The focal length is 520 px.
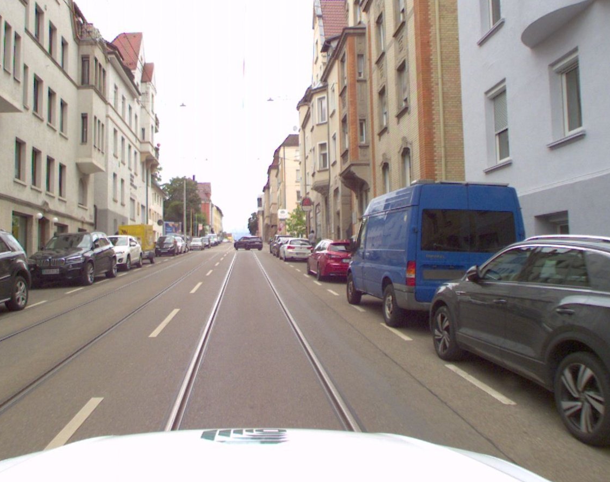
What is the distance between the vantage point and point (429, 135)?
17.9 meters

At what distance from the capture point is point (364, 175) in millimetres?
25216

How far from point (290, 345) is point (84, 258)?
34.8ft

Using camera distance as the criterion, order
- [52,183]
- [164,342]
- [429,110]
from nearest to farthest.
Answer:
[164,342]
[429,110]
[52,183]

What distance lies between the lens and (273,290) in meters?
14.3

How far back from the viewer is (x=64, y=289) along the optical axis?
14442 millimetres

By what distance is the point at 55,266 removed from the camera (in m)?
15.0

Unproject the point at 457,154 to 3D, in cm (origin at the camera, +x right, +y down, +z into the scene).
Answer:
(485, -281, 1801)

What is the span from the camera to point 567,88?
35.5ft

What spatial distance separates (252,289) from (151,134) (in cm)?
3518

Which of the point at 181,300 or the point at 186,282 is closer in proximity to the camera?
the point at 181,300

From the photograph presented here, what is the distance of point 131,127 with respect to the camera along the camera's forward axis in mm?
41164

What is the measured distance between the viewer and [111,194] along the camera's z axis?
112ft

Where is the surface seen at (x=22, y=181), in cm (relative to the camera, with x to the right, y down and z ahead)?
(-1176, -242, 2026)

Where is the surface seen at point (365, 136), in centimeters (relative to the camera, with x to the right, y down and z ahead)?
(267, -493, 2552)

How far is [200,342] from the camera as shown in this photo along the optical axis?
7248mm

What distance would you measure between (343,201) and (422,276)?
24.1 meters

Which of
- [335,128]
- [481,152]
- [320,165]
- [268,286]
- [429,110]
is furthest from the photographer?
[320,165]

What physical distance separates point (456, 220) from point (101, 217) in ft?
96.9

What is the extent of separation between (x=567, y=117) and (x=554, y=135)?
0.40 metres

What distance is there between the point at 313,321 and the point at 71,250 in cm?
976

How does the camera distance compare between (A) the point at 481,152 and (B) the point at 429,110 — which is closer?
(A) the point at 481,152
